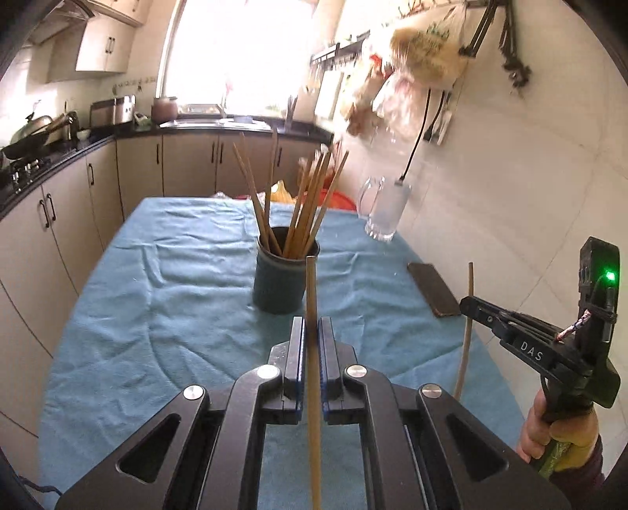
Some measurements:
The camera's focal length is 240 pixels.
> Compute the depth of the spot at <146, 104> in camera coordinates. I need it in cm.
~127.3 centimetres
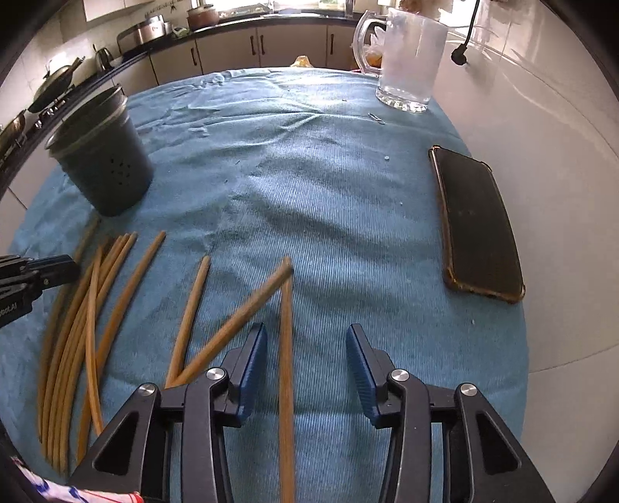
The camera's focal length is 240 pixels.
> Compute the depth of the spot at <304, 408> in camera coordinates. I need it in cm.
~10.9 centimetres
